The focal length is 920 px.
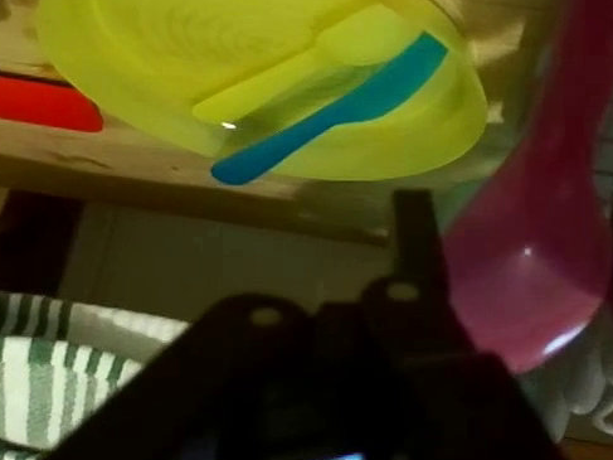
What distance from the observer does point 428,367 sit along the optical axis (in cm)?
10.2

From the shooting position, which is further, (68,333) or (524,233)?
(68,333)

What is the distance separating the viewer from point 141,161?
1.806 feet

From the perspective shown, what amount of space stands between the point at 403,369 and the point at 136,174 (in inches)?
19.18

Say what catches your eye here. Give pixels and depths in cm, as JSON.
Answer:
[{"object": "purple spoon", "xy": [596, 59], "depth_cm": 14.6}]

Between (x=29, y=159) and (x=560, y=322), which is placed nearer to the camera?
(x=560, y=322)

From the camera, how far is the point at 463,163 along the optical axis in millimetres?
437

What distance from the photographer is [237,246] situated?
635 millimetres

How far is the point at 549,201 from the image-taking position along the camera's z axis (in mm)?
163

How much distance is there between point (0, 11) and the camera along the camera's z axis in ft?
1.34

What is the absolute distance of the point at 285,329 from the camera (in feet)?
0.38

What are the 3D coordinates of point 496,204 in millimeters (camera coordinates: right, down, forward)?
(35, -5, 169)

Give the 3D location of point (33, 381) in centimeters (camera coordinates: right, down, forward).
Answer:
(-13.2, 7.3, 46.4)

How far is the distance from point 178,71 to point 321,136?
7.2 centimetres

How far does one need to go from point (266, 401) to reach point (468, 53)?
9.81 inches

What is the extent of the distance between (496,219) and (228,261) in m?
0.47

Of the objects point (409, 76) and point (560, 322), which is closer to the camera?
point (560, 322)

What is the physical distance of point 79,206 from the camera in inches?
25.92
